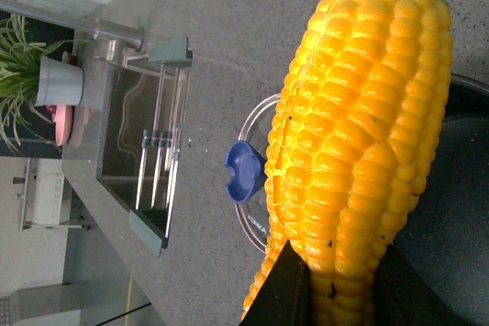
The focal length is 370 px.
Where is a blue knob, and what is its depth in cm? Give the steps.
Position in the image: (245, 163)
Edge pixels: (245, 141), (245, 201)
Span in pixels = 201 - 141 = 60 px
Physical span ≈ 5.6 cm
Depth = focal length * physical span / span in pixels = 370 * 5.6 / 60 = 34.5 cm
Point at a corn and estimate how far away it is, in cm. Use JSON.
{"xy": [360, 111], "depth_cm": 8.1}
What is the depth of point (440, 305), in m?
0.069
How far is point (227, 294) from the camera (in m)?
0.452
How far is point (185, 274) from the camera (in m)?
0.547
